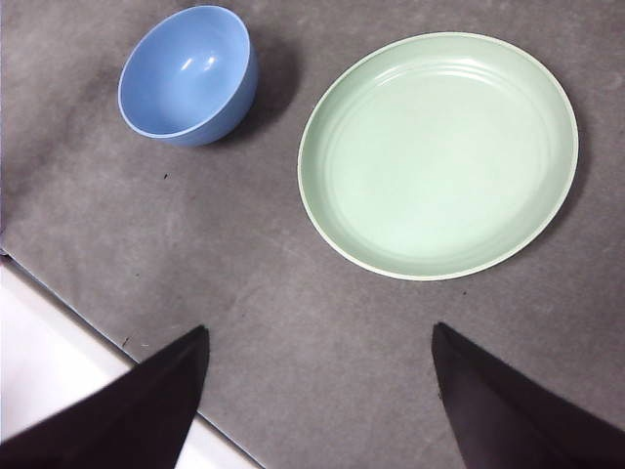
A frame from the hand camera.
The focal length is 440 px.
the point at x=353, y=434 observed depth - 31 cm.
camera proximity the point at x=600, y=360 vs the plate seen at x=437, y=155 - The point at x=600, y=360.
range to the point at x=175, y=332 - 38 cm.
true distance the point at x=600, y=360 to the point at x=175, y=332 - 32 cm.
